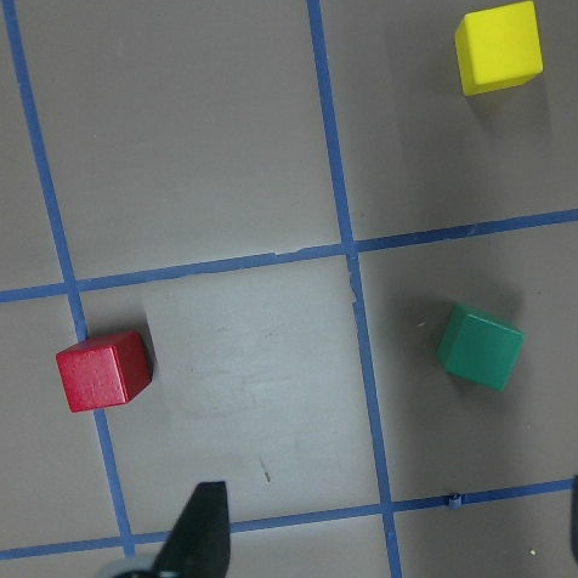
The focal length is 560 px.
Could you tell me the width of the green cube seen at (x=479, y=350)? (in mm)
58 mm
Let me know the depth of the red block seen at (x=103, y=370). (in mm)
440 mm
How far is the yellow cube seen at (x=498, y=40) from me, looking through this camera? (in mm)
397 mm
